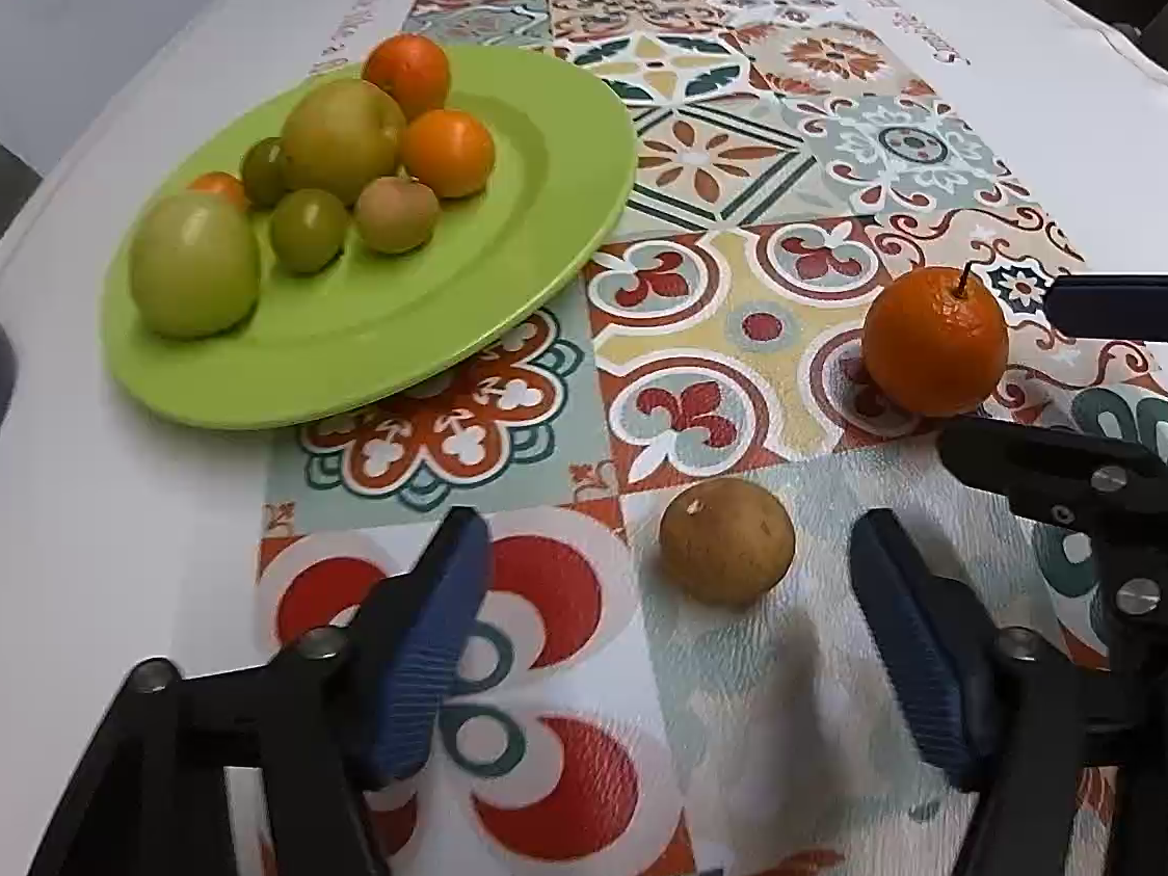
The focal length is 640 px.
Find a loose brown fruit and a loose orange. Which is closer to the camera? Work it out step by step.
Loose brown fruit: pixel (726, 539), depth ~ 12.2 cm
Loose orange: pixel (932, 341), depth ~ 14.7 cm
Depths: 12.2 < 14.7
Answer: loose brown fruit
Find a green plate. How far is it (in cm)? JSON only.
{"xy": [508, 269], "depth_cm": 18.2}
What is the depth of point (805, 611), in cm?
13.4
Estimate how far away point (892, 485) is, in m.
0.154
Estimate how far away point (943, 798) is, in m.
0.104
